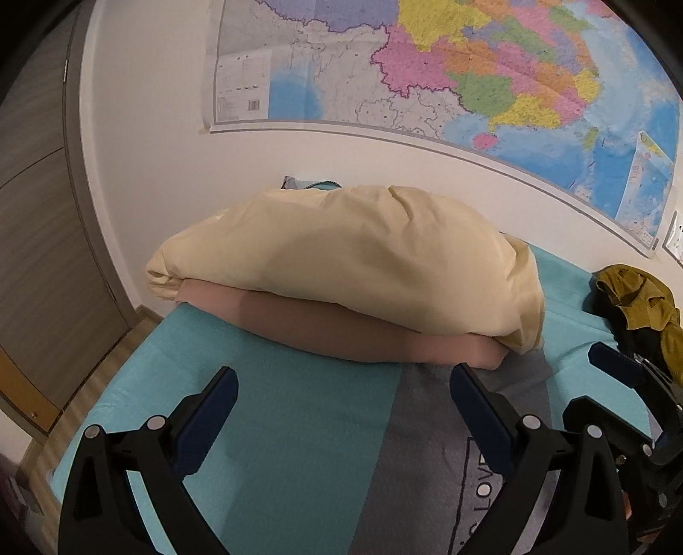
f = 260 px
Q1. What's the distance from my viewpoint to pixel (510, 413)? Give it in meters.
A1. 0.063 m

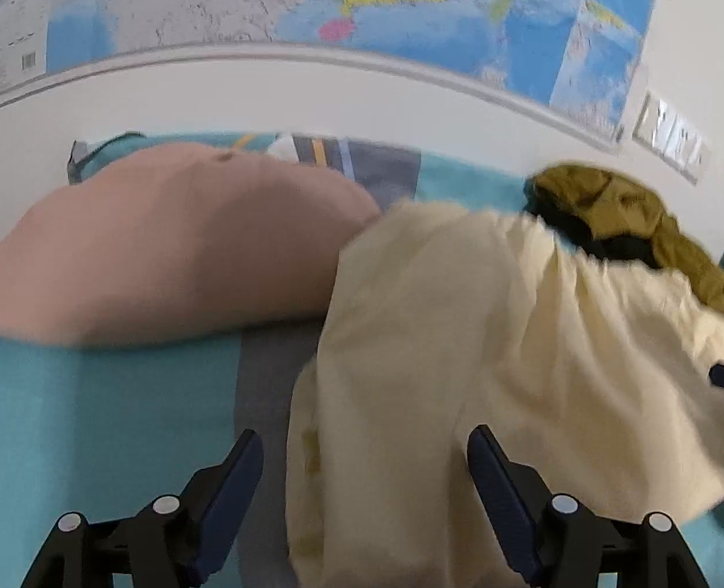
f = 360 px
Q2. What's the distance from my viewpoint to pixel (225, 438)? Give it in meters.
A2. 0.167 m

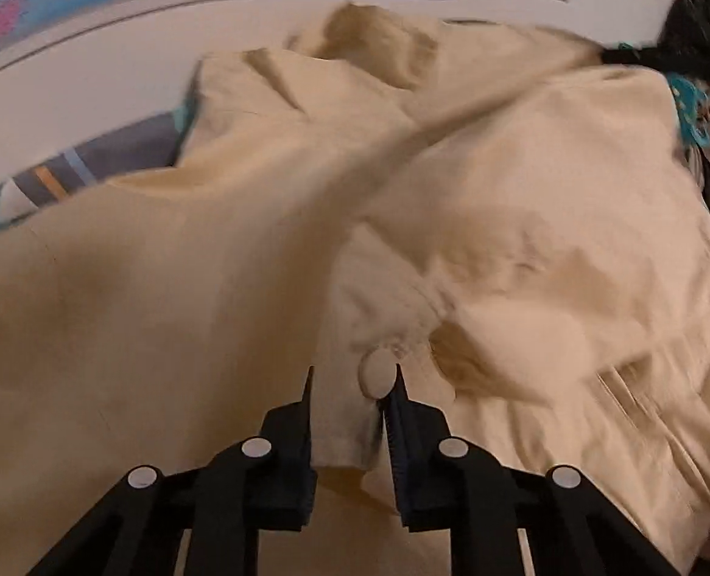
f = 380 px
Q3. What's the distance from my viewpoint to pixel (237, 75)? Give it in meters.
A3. 0.264 m

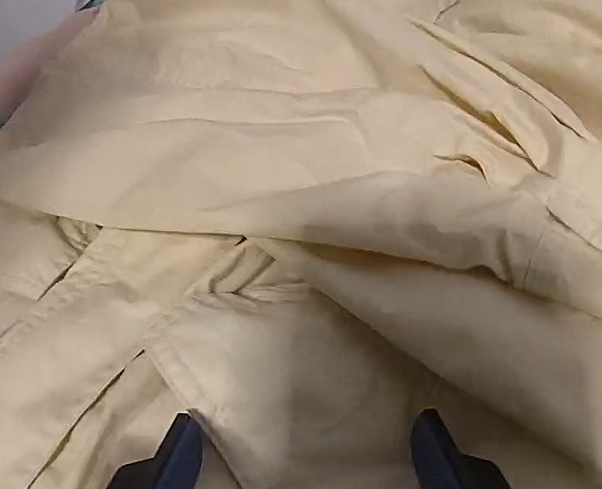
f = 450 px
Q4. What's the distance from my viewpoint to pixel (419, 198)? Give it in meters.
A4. 0.139 m

